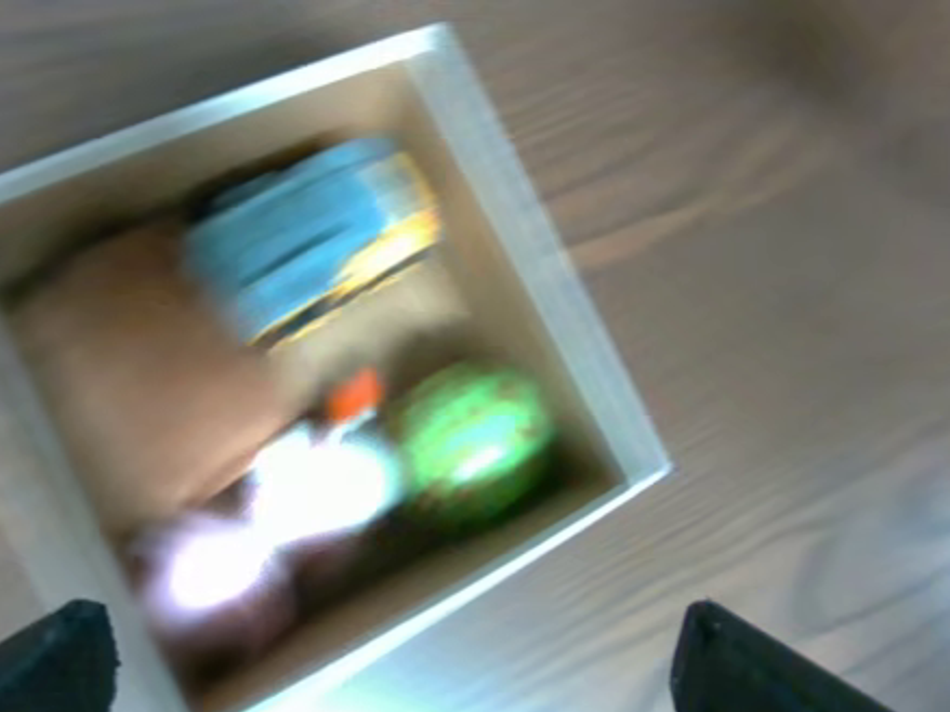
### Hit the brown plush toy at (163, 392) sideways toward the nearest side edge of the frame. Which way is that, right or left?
left

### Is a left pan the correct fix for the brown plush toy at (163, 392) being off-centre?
yes

